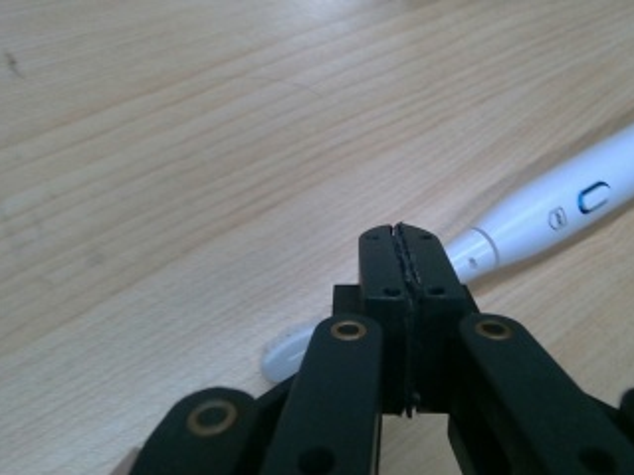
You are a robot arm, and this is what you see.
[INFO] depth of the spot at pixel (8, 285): 5.7 inches.
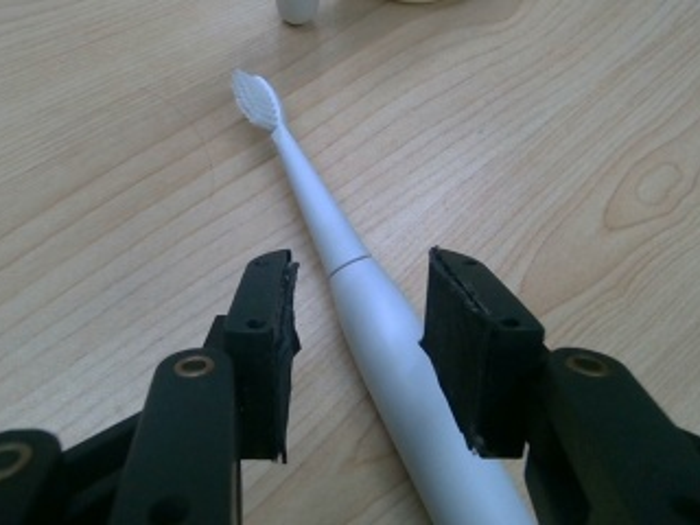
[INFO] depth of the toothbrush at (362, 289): 6.0 inches.
